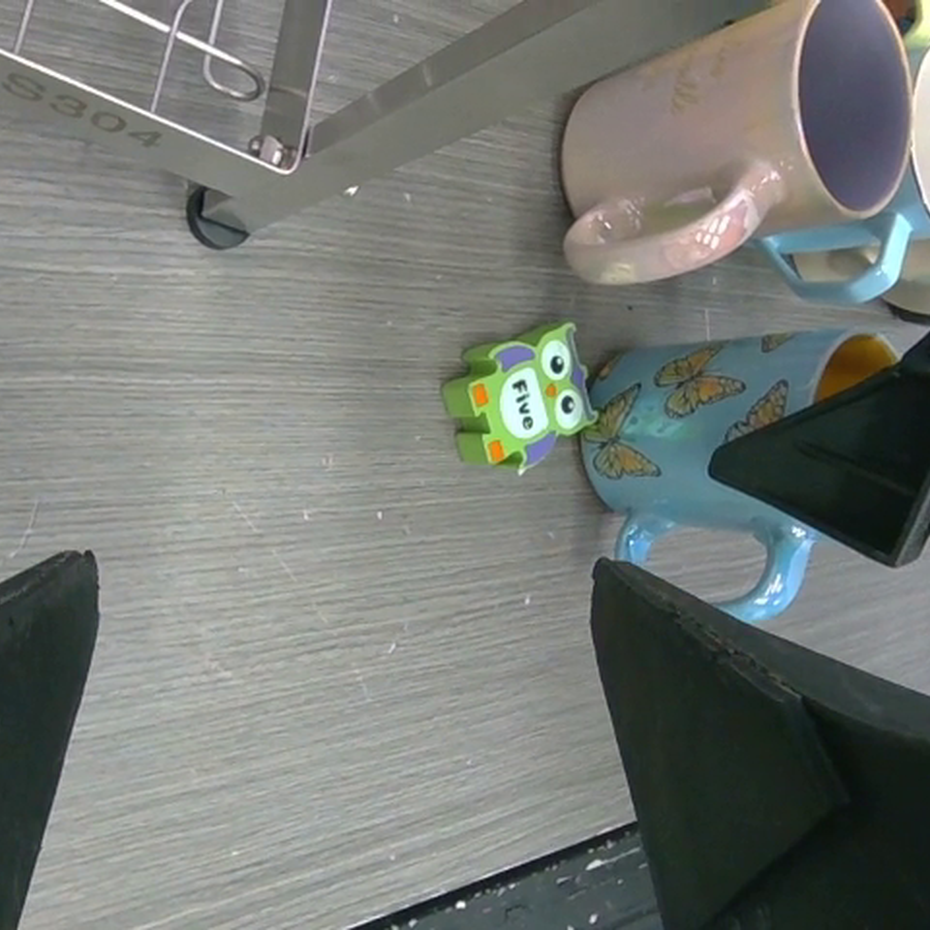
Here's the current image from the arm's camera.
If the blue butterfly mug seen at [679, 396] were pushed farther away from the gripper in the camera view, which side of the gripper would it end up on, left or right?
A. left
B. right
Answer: B. right
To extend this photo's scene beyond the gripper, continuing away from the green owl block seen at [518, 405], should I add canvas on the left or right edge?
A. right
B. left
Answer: B. left
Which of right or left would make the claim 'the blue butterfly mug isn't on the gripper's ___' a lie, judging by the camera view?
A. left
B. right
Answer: B. right
